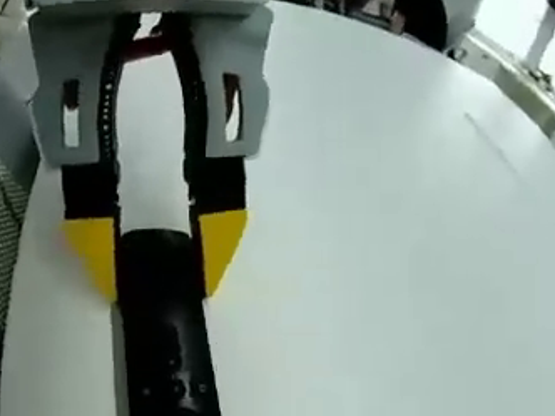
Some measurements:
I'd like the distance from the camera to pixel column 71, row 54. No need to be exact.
Roughly 107 mm.
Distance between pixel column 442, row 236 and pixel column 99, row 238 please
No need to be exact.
I get 245 mm.
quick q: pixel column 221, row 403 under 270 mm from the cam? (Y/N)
Y
